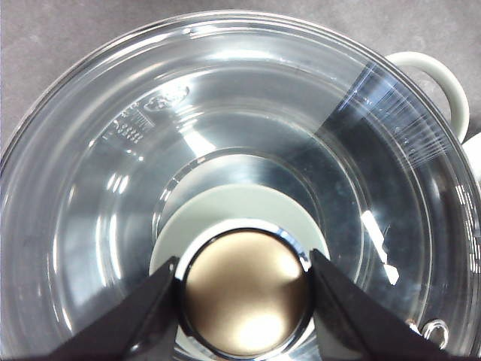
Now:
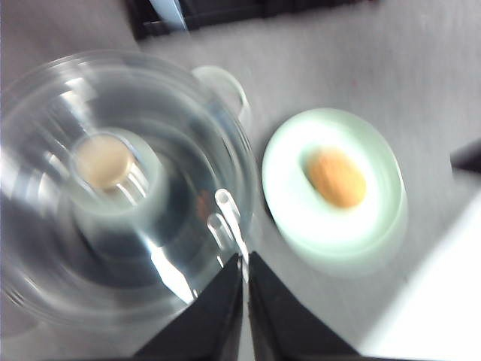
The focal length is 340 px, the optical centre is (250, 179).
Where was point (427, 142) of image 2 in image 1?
out of view
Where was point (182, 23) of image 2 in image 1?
out of view
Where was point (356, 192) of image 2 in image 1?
out of view
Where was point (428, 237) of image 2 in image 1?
out of view
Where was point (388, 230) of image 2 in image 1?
out of view
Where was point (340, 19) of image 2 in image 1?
out of view
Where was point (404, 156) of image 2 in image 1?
out of view
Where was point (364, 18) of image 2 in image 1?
out of view
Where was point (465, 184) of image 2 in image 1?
out of view
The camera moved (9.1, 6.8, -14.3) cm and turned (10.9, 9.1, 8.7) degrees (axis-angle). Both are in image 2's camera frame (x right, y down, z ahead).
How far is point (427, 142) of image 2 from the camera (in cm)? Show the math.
Match in image 1: out of view, so can't triangulate
Depth ≈ 54.5 cm
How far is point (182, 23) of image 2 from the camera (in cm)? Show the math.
Match in image 1: out of view, so can't triangulate
Depth ≈ 42.6 cm
